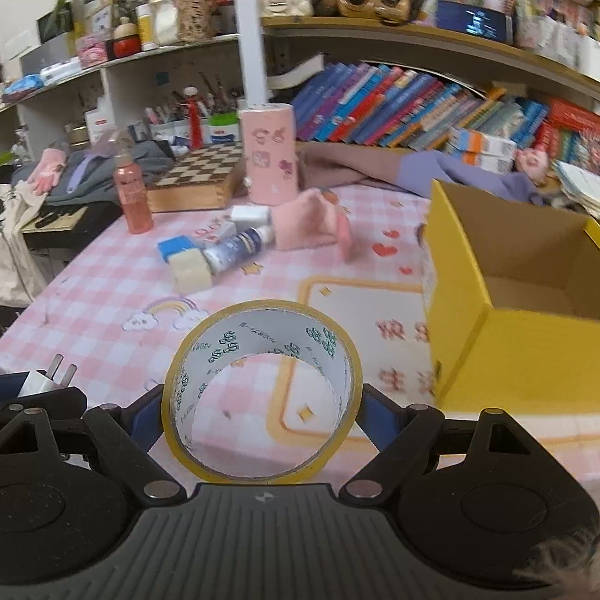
In the wrist camera image, does the bottle located at (x=239, y=249) need to be moved right or left to be at the box located at (x=531, y=297)?
A) left
B) right
Answer: B) right
The bottle located at (x=239, y=249) wider than 80 mm?
A) No
B) Yes
Answer: A) No
Is the box located at (x=531, y=297) supposed to come closer to the camera or go farther from the camera to get to the tape roll located at (x=282, y=327)?
A) closer
B) farther
Answer: A) closer
In the wrist camera image, does the tape roll located at (x=282, y=327) need to be moved right or left to be at the box located at (x=531, y=297)?
A) right
B) left
Answer: A) right
